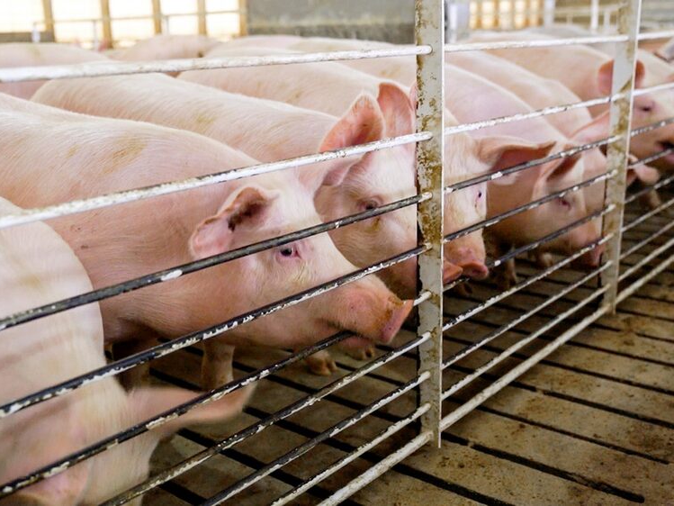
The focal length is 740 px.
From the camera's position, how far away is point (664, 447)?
221 cm

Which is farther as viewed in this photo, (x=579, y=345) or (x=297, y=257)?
(x=579, y=345)

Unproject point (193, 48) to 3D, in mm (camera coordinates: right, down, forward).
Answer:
(-1147, -1632, 5887)

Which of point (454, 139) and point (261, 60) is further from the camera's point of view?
point (454, 139)

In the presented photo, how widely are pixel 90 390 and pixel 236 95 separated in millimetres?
1628

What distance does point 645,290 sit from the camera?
11.6 feet

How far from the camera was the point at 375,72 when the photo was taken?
373 cm

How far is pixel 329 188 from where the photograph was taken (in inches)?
102

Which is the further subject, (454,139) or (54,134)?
(454,139)

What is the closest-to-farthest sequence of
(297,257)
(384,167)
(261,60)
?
1. (261,60)
2. (297,257)
3. (384,167)

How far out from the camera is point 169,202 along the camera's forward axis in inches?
80.7

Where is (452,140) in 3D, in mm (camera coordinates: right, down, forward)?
(444, -432, 2841)

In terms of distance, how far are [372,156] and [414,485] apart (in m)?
1.10

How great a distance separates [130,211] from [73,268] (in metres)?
0.32

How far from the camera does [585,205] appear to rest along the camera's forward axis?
11.6ft

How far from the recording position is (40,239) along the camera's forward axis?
1.76 meters

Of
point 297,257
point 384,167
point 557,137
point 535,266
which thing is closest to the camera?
point 297,257

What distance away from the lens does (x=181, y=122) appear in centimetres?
271

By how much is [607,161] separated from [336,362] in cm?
134

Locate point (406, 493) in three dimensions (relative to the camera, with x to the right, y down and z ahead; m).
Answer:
(0.19, 0.66, 2.01)

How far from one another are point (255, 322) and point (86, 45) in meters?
10.3

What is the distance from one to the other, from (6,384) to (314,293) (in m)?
0.67

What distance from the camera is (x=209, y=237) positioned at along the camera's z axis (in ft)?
5.96
